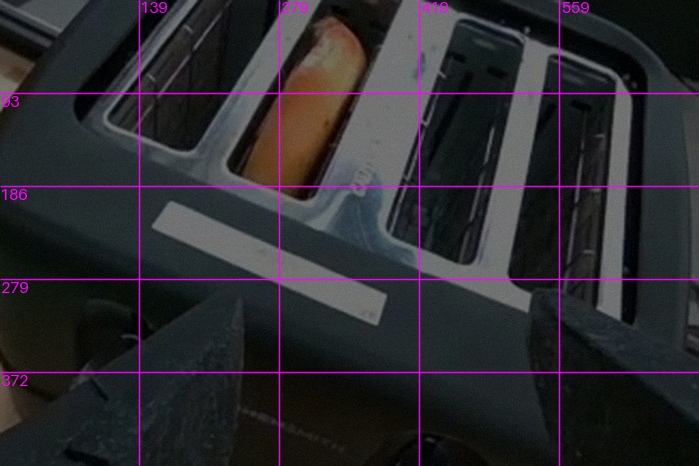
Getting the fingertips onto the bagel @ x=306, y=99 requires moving 1.0 inches to the left, 0.1 inches up and 6.4 inches forward.
